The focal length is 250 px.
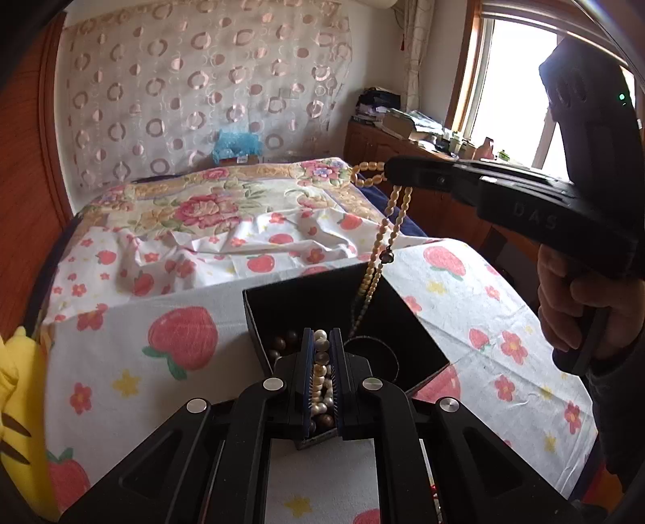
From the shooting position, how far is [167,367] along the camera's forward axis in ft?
0.611

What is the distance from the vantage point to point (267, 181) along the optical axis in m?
1.134

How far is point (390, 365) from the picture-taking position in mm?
217

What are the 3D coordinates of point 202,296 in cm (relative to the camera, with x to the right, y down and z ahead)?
(-13.3, 2.5, 25.3)

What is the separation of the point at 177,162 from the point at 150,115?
0.468m

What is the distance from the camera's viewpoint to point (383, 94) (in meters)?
1.628

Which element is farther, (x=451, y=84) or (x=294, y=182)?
(x=451, y=84)

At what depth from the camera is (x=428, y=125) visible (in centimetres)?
138.8

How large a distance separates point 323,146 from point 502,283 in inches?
79.53

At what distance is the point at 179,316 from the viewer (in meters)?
0.229

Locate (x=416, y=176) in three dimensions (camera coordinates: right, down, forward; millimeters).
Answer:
(55, -57, 129)

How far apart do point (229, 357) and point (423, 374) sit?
0.573ft

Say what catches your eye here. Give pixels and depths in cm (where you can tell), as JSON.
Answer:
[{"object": "cloth", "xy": [121, 363], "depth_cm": 17.3}, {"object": "cluttered wooden cabinet", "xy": [403, 137], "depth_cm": 148.6}, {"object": "floral blanket", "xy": [202, 206], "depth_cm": 91.5}, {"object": "beige bead necklace", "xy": [402, 209]}, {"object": "black open box", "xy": [403, 319], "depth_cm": 21.2}]

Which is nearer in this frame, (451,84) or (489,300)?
(489,300)

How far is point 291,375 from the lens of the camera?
8.7cm

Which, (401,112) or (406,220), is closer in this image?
(406,220)

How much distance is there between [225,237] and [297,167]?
703 mm

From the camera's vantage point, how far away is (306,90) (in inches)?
61.56
